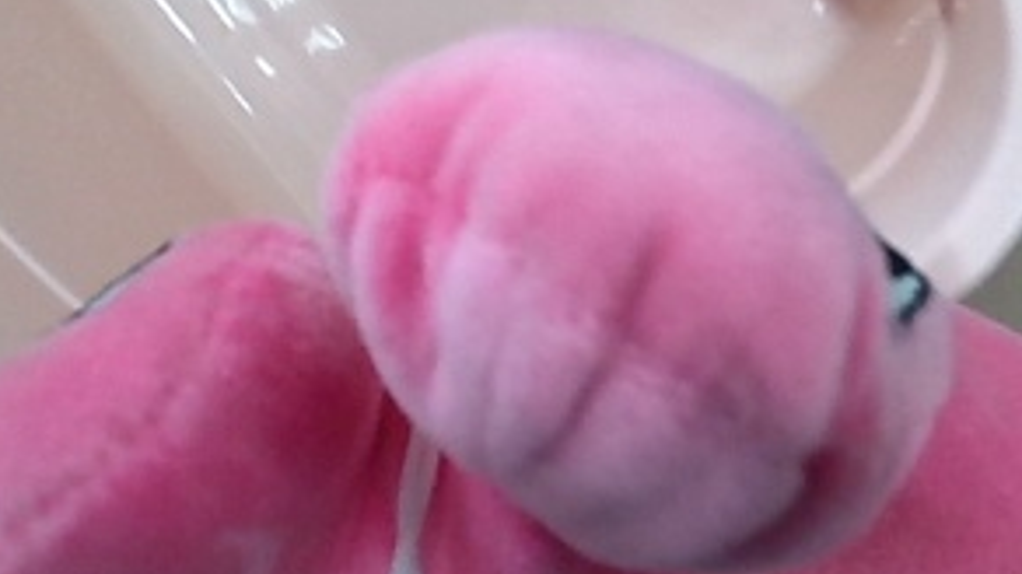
Grasp planning: width of the snout? (Unit: cm) Reply in plain English.
Edge to edge, the snout spans 6 cm.

